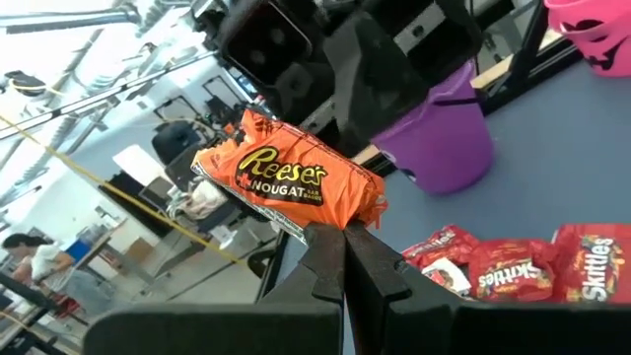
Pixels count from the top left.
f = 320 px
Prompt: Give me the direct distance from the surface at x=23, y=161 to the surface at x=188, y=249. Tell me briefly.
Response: It's about 2.76 m.

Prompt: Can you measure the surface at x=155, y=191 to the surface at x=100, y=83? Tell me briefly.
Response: Straight line: 2.04 m.

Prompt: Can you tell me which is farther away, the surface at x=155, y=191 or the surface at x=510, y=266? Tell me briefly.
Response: The surface at x=155, y=191 is deeper.

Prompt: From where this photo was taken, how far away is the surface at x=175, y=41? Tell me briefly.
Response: Maybe 5.06 m.

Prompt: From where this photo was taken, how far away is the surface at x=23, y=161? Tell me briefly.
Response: That's 4.56 m.

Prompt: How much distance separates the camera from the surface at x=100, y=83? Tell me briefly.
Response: Somewhere near 4.75 m.

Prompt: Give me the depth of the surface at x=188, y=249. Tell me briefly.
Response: 4.42 m from the camera.

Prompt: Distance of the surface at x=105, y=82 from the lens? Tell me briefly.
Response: Roughly 4.77 m.

